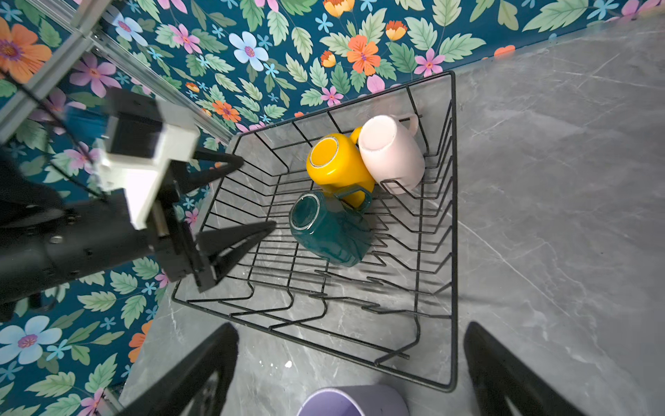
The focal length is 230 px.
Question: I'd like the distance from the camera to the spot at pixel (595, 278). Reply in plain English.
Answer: Relative to the camera, the spot at pixel (595, 278) sits at a depth of 24.5 cm.

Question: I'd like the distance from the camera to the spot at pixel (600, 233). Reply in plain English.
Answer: Relative to the camera, the spot at pixel (600, 233) sits at a depth of 25.8 cm.

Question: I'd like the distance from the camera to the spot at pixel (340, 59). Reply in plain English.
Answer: Relative to the camera, the spot at pixel (340, 59) sits at a depth of 51.4 cm.

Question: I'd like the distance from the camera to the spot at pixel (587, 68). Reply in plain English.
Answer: Relative to the camera, the spot at pixel (587, 68) sits at a depth of 33.4 cm.

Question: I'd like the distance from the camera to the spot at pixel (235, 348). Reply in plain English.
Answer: Relative to the camera, the spot at pixel (235, 348) sits at a depth of 9.0 cm.

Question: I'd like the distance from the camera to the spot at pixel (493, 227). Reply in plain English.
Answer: Relative to the camera, the spot at pixel (493, 227) sits at a depth of 31.1 cm.

